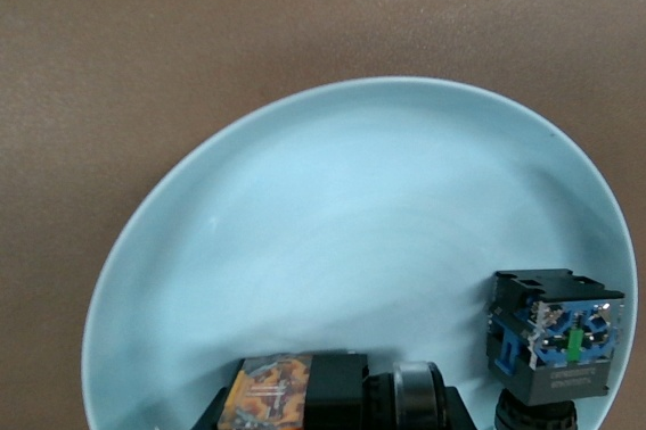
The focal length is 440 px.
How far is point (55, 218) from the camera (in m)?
0.128
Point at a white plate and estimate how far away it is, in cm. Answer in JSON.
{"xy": [345, 218], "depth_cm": 14.5}
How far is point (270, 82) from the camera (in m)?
0.131
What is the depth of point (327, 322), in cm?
15.4
